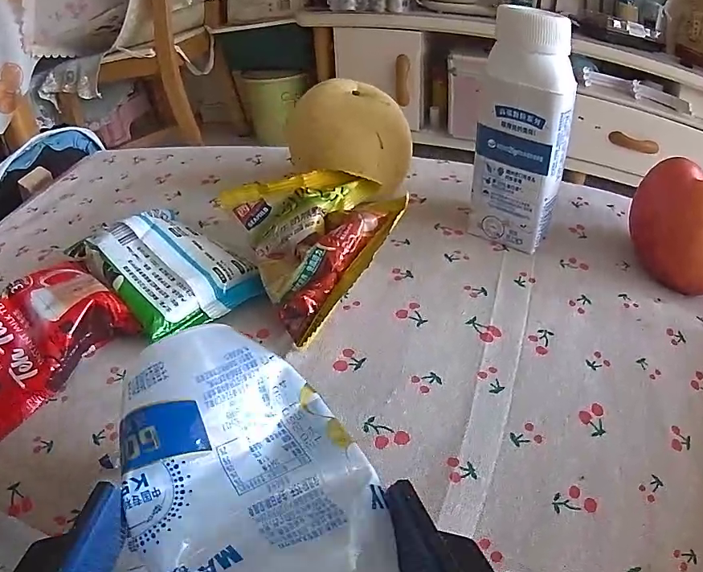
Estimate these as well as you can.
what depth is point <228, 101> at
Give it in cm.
158
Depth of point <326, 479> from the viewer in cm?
11
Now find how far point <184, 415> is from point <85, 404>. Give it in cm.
11
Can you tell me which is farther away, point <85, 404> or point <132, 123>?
point <132, 123>
